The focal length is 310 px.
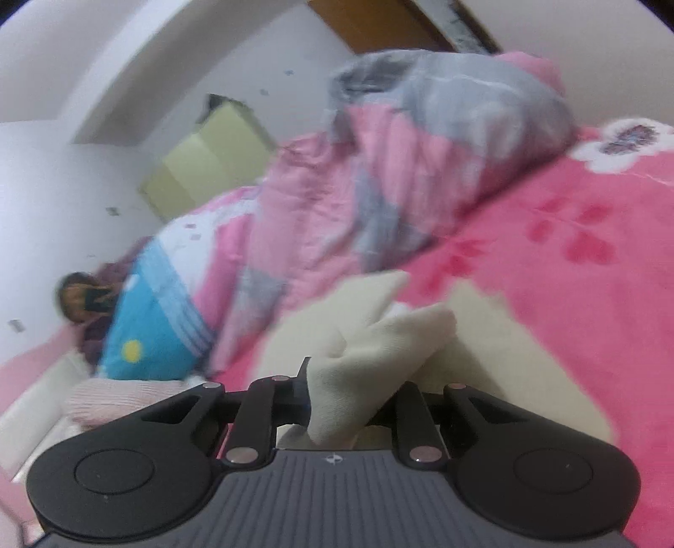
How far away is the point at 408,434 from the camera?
0.064 meters

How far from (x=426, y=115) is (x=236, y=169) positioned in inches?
74.96

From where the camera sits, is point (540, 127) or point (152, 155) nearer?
point (540, 127)

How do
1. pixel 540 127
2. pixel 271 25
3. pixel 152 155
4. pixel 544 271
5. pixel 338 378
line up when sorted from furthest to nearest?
pixel 152 155
pixel 271 25
pixel 540 127
pixel 544 271
pixel 338 378

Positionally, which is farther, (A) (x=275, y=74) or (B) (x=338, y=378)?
(A) (x=275, y=74)

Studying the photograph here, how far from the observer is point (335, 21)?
170.1 cm

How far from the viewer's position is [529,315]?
258 mm

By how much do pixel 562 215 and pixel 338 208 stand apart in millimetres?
473

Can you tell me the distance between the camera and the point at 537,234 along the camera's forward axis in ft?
1.136

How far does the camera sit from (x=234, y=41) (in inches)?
77.48

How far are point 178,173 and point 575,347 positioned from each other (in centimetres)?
257.0

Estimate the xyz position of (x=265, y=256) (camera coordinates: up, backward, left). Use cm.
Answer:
(7.9, -75.9, 16.8)

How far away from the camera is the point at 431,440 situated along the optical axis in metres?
0.061

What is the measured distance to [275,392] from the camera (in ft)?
0.290

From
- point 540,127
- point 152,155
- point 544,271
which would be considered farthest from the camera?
point 152,155

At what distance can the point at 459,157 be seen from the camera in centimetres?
49.0

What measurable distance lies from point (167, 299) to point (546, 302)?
79.9 centimetres

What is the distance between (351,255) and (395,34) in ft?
7.273

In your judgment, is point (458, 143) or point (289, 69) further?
point (289, 69)

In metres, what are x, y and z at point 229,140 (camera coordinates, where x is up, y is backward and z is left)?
(1.093, -2.055, 0.771)

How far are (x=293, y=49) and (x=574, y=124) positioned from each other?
2404 millimetres

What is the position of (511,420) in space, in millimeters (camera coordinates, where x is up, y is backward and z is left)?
(-34, -66, -45)

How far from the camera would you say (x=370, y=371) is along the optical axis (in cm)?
8.7
